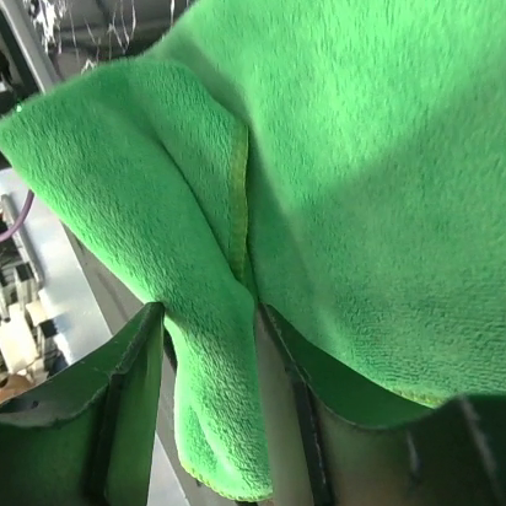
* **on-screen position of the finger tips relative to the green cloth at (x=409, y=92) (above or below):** Below
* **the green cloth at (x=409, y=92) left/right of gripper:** Right
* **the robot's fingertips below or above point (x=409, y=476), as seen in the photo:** Above
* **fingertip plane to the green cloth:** 15 millimetres
